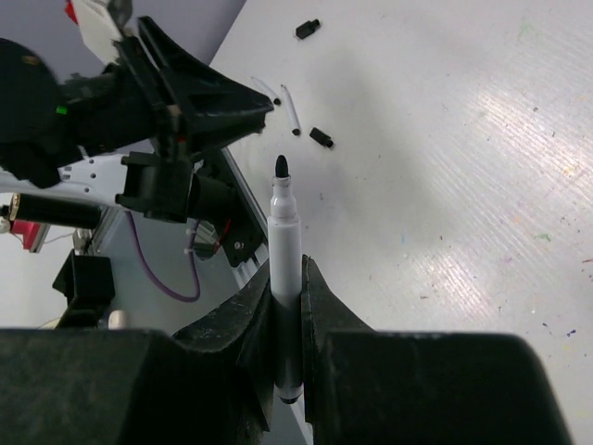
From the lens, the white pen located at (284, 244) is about 10.2 centimetres away.
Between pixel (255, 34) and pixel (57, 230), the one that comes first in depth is pixel (255, 34).
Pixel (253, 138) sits 53.2 centimetres from the camera.
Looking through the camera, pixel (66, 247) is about 158.0 centimetres away.
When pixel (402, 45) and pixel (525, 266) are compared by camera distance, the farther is pixel (402, 45).
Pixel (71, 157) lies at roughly 27.3 centimetres from the camera.
